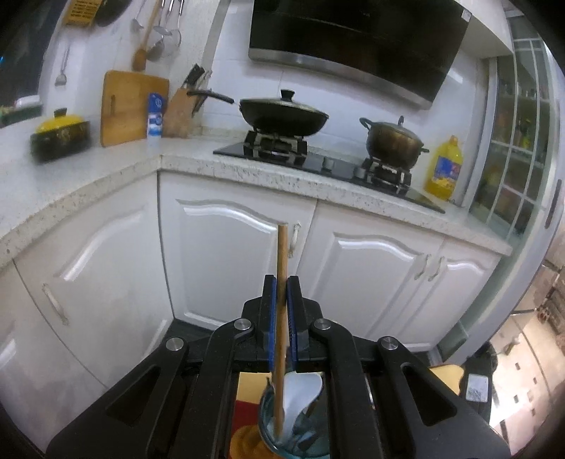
Please tell me the depth of the spot at pixel x=367, y=352 as seen from the camera. Reply in plain English. Answer: Measured from the camera, the spot at pixel x=367, y=352 is 2.7 inches away.
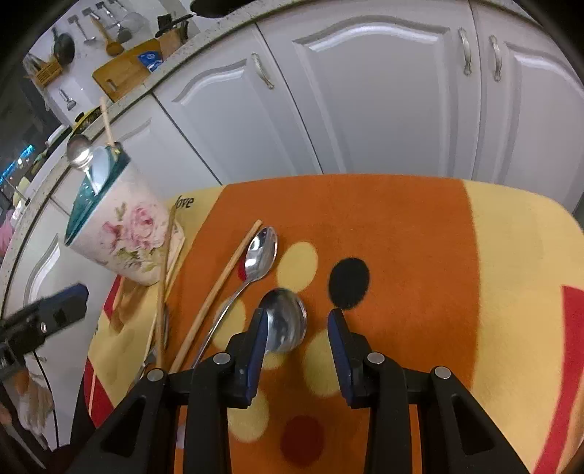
Please tell me the depth of the spot at pixel x=246, y=338 as seen from the camera. Reply in plain English. Answer: Measured from the camera, the spot at pixel x=246, y=338 is 3.6 inches away.
